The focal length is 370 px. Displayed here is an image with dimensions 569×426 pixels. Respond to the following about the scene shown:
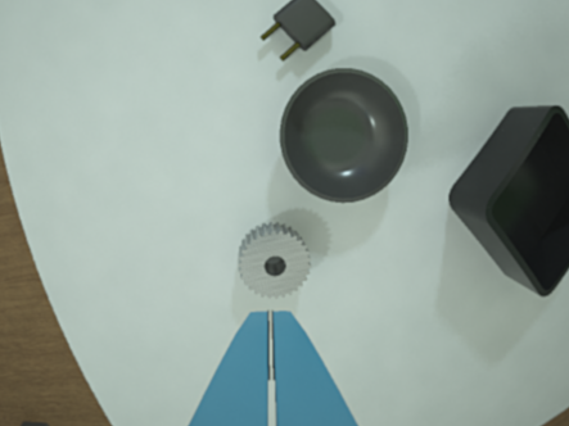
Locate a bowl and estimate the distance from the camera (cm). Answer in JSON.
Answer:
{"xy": [343, 135], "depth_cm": 25.0}

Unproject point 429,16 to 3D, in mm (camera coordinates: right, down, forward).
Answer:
(114, -146, 241)

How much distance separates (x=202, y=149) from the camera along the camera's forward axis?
0.244 m

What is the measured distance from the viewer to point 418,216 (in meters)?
0.275

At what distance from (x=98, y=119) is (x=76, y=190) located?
5.4cm

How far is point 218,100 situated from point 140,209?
94mm

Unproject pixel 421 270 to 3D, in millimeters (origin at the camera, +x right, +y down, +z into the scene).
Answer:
(111, 48, 286)

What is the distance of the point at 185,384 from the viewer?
286 millimetres

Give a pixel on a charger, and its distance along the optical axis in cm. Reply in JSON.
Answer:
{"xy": [301, 22], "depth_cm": 22.0}

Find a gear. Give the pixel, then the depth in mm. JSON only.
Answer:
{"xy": [274, 272], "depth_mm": 252}

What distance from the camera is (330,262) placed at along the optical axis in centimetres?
27.4

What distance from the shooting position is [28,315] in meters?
1.007

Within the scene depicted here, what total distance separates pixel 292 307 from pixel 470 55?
0.242 metres

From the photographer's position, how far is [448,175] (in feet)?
0.889

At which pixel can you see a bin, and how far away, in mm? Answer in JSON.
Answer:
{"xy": [534, 199], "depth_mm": 285}

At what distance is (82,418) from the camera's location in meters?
1.124

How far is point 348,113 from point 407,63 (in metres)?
0.062

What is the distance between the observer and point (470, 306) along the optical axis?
303 mm
